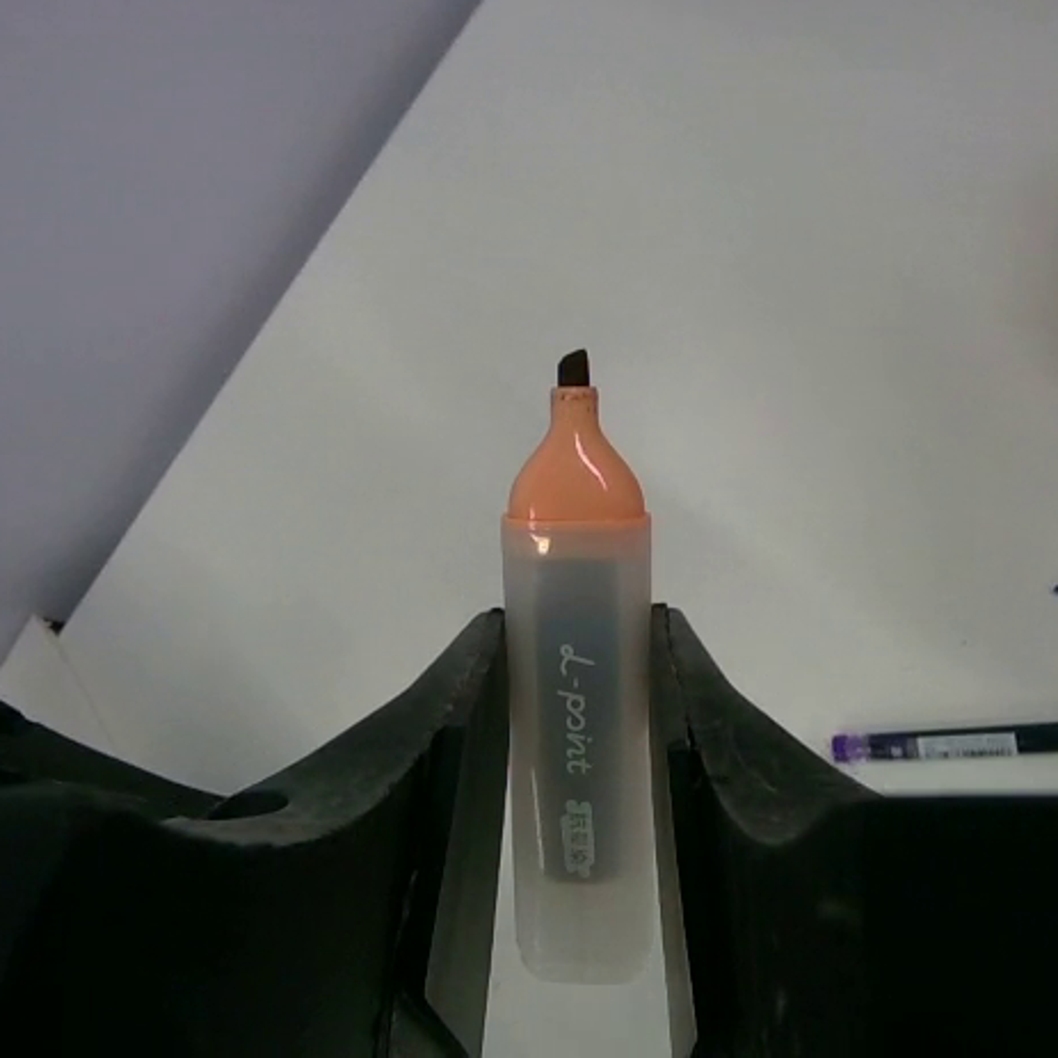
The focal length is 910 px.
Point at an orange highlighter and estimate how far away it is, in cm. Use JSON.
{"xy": [576, 522], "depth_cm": 13.4}
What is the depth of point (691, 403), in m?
0.377
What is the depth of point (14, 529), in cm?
52.8
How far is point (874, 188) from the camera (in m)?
0.366
